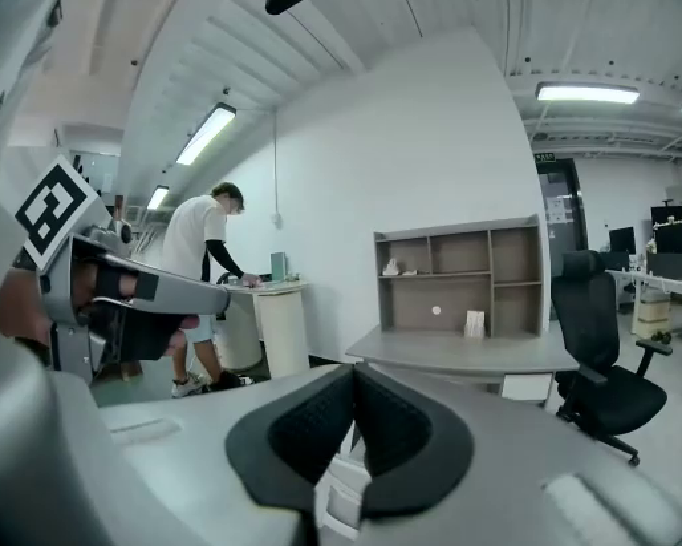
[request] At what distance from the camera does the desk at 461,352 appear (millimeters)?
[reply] 783
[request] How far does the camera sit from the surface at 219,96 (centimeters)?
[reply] 146.8
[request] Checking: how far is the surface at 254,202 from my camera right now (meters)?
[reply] 2.007
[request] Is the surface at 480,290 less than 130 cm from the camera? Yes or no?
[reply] Yes.
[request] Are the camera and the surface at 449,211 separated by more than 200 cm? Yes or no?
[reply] No.
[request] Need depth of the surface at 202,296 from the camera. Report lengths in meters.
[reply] 0.135
